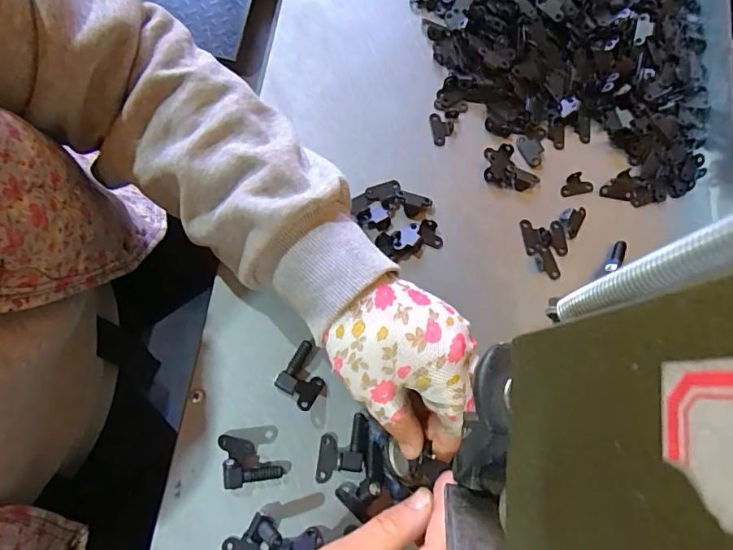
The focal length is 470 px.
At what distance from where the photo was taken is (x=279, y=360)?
1.065 feet

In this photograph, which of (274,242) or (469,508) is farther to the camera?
(274,242)

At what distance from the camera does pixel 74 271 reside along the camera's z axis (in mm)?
290

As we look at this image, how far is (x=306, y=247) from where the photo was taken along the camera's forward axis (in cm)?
26.1

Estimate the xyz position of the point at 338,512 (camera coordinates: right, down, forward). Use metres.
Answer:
(-0.018, 0.152, 0.301)

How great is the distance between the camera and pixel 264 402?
12.43 inches

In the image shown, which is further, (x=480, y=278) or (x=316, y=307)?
(x=480, y=278)

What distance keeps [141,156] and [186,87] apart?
0.048 metres

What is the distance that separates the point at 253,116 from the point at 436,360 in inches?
7.08

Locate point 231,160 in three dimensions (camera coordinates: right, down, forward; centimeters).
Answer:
(-7.7, -6.5, 26.9)

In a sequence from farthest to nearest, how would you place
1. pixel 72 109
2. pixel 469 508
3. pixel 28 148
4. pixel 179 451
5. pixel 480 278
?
pixel 480 278 > pixel 179 451 > pixel 72 109 > pixel 28 148 > pixel 469 508

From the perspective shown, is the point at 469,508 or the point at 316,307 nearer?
the point at 469,508

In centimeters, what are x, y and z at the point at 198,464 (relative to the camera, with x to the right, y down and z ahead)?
(-10.6, 12.0, 29.9)

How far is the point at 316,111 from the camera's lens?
15.05 inches

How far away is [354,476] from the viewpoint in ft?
1.016

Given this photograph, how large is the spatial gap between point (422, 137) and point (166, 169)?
0.680 ft

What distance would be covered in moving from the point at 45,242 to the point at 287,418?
0.176 m

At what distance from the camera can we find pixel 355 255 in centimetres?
26.5

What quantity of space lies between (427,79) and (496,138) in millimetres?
78

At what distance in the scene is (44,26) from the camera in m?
0.236

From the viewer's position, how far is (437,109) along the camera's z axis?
1.305 ft

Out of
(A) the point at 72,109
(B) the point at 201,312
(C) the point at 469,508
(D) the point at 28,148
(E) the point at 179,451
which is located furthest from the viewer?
(B) the point at 201,312

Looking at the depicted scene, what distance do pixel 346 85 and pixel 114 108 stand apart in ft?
0.604
